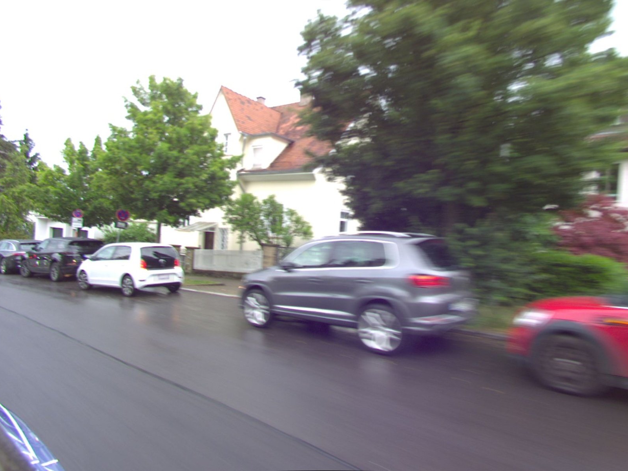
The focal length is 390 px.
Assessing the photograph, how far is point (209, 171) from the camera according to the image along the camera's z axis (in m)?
15.4

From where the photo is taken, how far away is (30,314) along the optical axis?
8.41 meters

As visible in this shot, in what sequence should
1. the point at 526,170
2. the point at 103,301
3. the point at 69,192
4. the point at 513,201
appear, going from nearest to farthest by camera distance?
the point at 526,170 → the point at 513,201 → the point at 103,301 → the point at 69,192

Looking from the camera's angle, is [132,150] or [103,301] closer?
[103,301]

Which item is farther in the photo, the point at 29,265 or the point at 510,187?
the point at 29,265

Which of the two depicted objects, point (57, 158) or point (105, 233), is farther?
point (105, 233)

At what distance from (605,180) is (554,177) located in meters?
2.18

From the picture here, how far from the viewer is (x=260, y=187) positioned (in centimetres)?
2109

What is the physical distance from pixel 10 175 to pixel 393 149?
3783 centimetres

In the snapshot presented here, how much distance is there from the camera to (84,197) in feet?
64.5

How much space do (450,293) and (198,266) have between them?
55.0 feet

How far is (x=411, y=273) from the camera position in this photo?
5053 millimetres

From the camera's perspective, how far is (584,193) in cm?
679

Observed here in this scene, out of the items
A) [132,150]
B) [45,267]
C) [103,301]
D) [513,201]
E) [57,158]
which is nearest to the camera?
[513,201]

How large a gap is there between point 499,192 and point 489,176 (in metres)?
0.38

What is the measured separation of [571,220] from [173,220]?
42.8 feet

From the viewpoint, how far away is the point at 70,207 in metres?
21.0

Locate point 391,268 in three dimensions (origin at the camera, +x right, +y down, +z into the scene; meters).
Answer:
(1.08, 0.44, 5.35)

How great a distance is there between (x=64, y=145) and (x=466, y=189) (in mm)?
21342

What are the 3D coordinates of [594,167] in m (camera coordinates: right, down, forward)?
(4.24, -1.00, 5.76)

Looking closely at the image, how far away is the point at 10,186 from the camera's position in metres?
34.1

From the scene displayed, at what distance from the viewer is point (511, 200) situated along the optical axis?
783 cm

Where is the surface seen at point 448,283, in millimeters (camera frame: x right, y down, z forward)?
(1652, 571, 4745)
